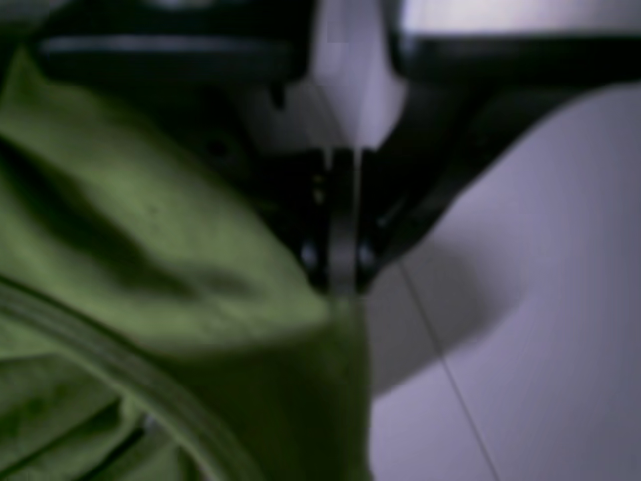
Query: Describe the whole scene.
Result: A dark gripper reaches in from the top, with its tips by the edge of a piece of green fabric. The fabric fills the lower left, with folds and a raised curved band, and lies on a pale grey or lilac surface. The picture is blurry and the gripper casts a shadow to the right.
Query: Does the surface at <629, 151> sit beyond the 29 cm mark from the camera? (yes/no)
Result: no
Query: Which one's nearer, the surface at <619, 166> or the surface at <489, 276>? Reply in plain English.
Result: In the comparison between the surface at <619, 166> and the surface at <489, 276>, the closer to the camera is the surface at <489, 276>.
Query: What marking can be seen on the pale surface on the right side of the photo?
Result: A thin, straight line runs diagonally across it.
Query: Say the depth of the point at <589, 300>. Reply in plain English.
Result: The depth of the point at <589, 300> is 18.0 cm.
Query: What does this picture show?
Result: It shows a blurry close-up of a dark gripper at the edge of a green piece of fabric on a pale surface.
